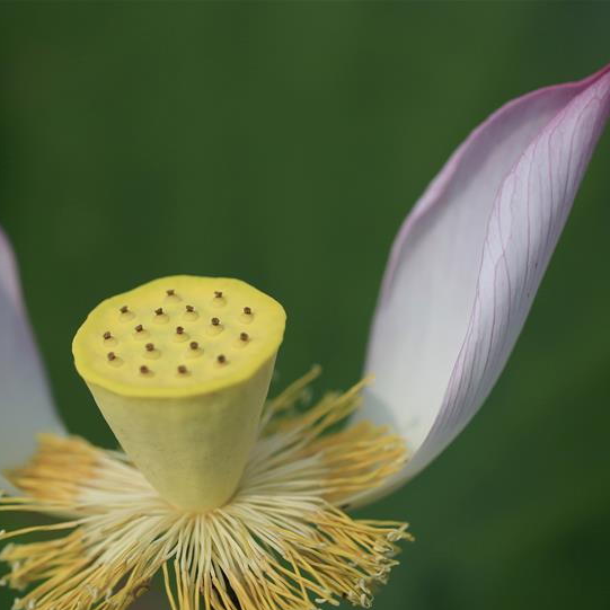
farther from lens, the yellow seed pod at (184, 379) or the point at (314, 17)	The point at (314, 17).
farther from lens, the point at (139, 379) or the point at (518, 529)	The point at (518, 529).
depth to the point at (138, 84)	36.7 centimetres.
